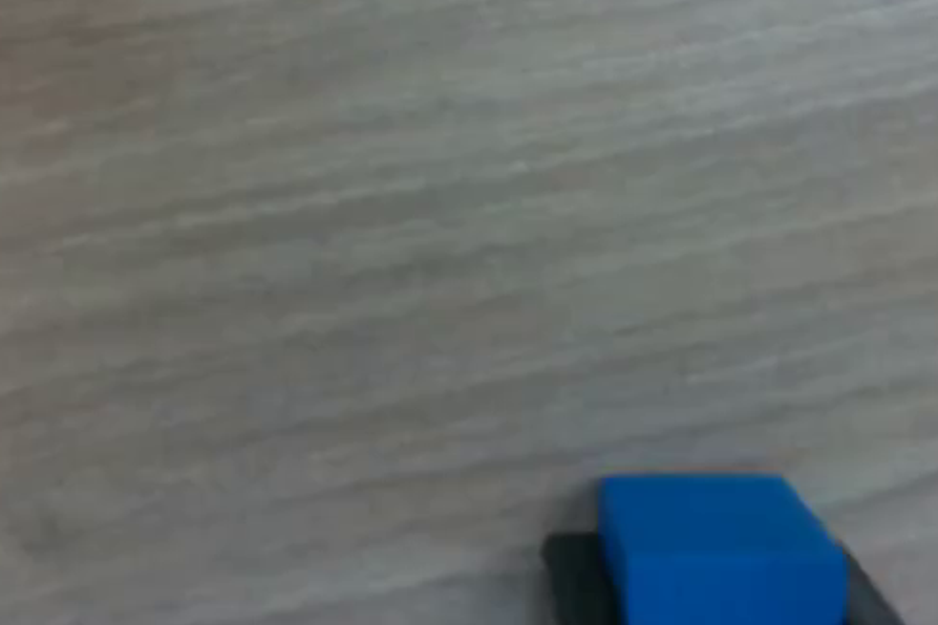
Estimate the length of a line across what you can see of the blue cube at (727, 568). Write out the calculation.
Actual size ≈ 2.7 cm
Edges: (610, 568), (845, 568)
Size in the image = 845 - 610 = 235 px
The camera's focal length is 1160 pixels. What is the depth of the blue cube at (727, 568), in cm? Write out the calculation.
Distance from the camera = focal length × actual size / size in the image = 1160 × 2.7 / 235 = 13.3 cm
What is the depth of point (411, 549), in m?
0.161
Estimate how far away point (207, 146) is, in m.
0.151
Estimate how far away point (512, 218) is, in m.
0.155
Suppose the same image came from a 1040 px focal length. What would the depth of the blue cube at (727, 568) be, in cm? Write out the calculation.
Distance from the camera = focal length × actual size / size in the image = 1040 × 2.7 / 235 = 11.9 cm
